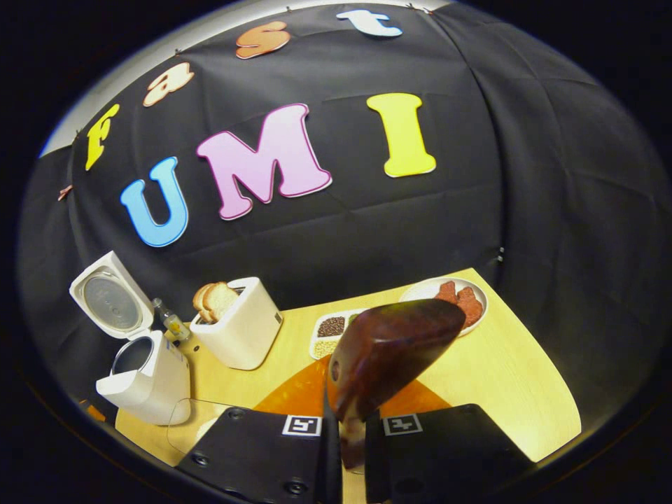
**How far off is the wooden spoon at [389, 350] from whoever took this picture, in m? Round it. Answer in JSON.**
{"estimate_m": 0.06}

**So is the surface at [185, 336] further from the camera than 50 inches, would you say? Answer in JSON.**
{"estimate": false}

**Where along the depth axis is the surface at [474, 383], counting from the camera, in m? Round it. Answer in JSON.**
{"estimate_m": 0.25}

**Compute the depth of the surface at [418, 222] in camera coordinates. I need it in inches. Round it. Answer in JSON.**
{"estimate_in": 25}

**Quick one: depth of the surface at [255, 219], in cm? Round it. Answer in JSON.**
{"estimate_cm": 62}

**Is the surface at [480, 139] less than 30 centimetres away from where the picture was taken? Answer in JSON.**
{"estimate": false}

